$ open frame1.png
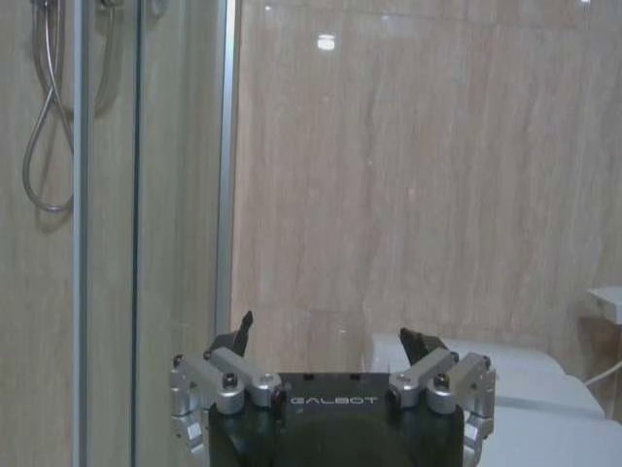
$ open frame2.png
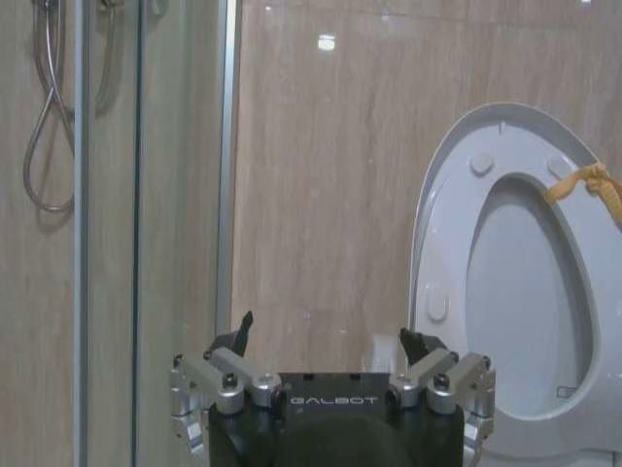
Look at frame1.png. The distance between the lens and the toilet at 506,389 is 55 cm.
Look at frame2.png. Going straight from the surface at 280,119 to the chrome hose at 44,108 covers 63 cm.
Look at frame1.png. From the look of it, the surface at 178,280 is 64 cm from the camera.
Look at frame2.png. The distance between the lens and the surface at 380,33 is 83 cm.
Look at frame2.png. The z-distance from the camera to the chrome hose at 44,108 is 83 cm.
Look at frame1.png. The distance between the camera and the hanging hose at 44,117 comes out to 84 cm.
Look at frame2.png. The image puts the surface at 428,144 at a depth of 82 cm.
